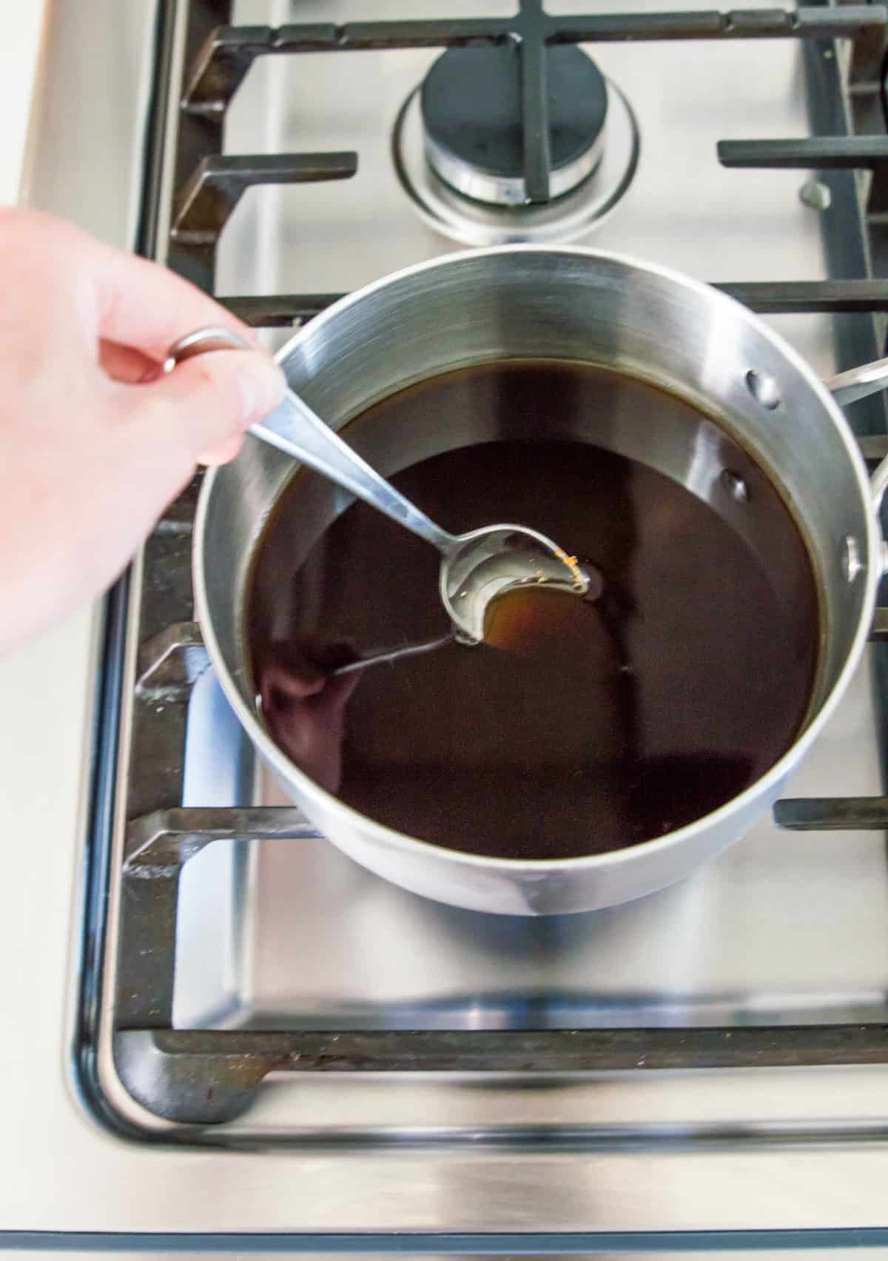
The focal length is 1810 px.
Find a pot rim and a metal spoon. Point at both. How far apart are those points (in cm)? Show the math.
Pot rim: pixel (630, 850), depth ≈ 42.6 cm
Metal spoon: pixel (459, 555), depth ≈ 53.7 cm
Gap in the image plane ≈ 8.4 cm
Depth gap = 53.7 - 42.6 = 11.1 cm
Straight-line distance = √(gap in the image plane² + depth gap²) = √(8.4² + 11.1²) = 13.9 cm
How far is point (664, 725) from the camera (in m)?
0.51
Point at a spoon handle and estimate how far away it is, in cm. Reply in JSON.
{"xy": [317, 444], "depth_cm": 49.6}
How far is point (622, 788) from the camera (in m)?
0.50
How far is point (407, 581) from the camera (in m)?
0.54
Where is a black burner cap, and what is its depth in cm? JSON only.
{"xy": [495, 106], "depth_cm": 56.7}
